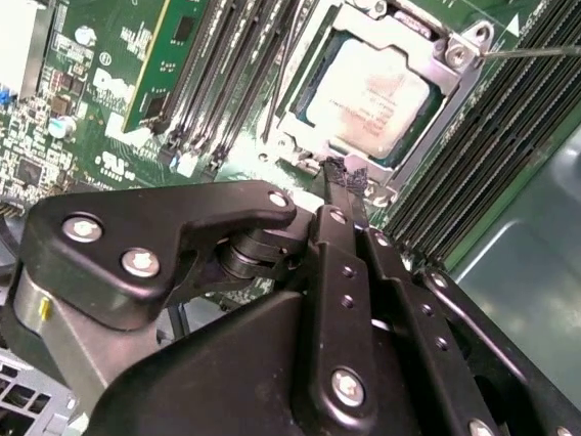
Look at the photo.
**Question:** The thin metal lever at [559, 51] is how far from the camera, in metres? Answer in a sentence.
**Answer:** Its depth is about 0.124 m.

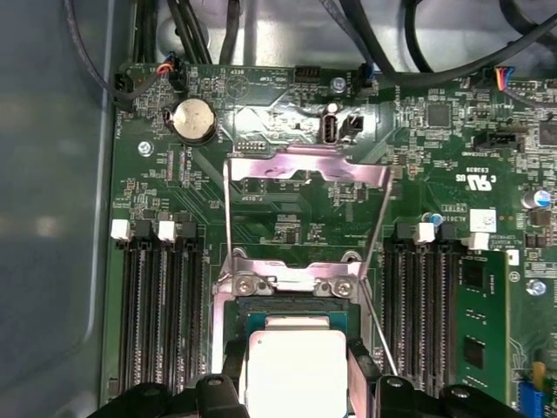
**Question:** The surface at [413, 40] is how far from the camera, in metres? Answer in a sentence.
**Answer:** Its depth is about 0.180 m.

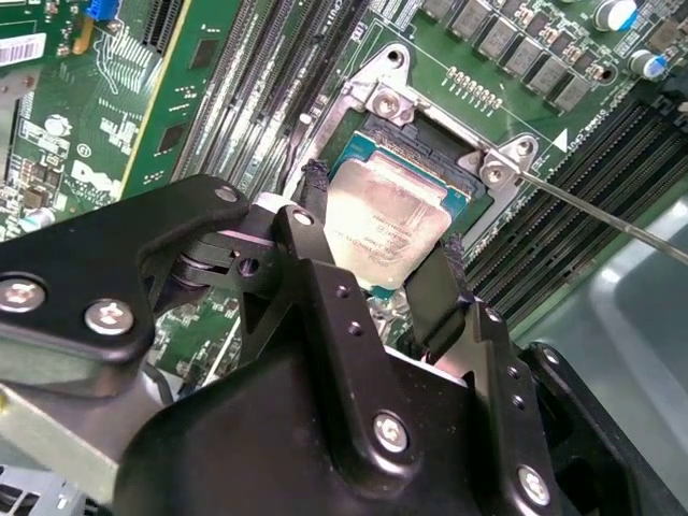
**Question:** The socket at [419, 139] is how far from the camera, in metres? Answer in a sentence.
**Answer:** Its depth is about 0.150 m.

